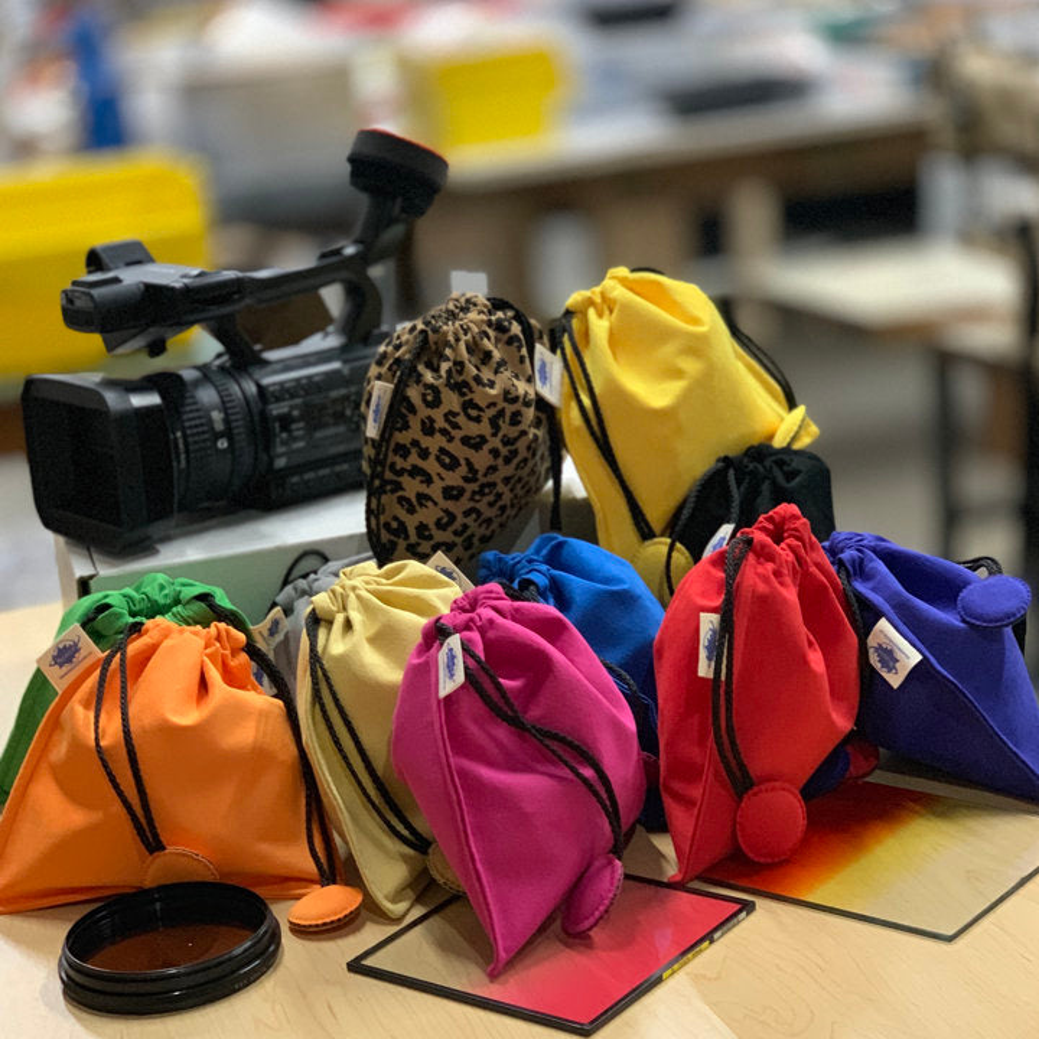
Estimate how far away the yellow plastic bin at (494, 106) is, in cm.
358.6
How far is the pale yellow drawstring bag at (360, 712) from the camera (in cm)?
101.6
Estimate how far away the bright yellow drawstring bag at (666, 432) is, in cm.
120.3
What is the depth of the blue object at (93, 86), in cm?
351.6
